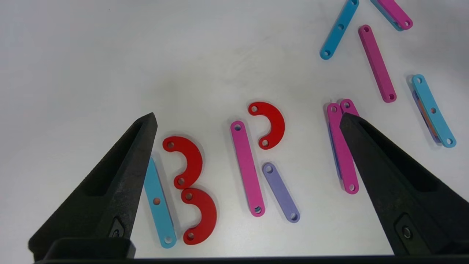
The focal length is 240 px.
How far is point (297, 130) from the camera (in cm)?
34.2
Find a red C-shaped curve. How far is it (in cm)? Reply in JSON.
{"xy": [180, 144], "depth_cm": 31.9}
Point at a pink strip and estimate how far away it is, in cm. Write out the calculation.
Position in the image: (238, 128)
Edge pixels: (236, 121), (259, 216)
Size in the image = sqrt((259 - 236)^2 + (216 - 121)^2) = 98 px
Real size: about 13.2 cm
Distance = focal length * real size / size in the image = 240 * 13.2 / 98 = 32.3 cm
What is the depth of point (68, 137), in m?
0.32
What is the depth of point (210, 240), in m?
0.31
